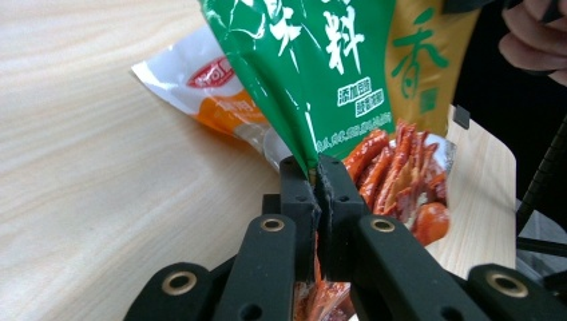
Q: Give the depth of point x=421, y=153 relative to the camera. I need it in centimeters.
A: 13.6 cm
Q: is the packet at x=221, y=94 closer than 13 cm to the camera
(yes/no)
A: no
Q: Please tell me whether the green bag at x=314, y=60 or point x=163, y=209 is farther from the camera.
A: point x=163, y=209
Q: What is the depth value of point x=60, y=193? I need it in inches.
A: 5.8 in
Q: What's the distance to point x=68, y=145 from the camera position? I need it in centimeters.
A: 16.3 cm
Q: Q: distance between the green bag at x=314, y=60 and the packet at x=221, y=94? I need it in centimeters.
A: 12.5 cm
